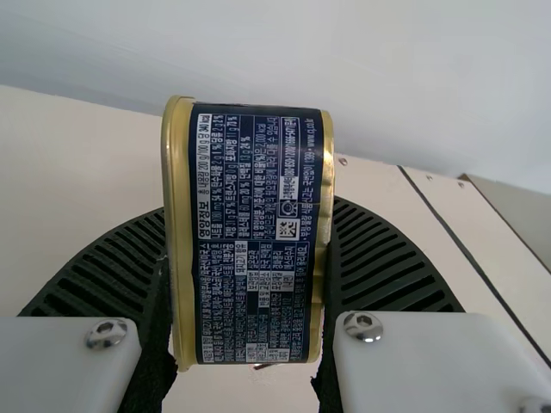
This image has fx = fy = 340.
(1) Is the breadth of the can smaller than 2 cm? True or false?
Solution: false
(2) I need the length of the can. Give it in centimeters.
Solution: It comes to about 8 cm.
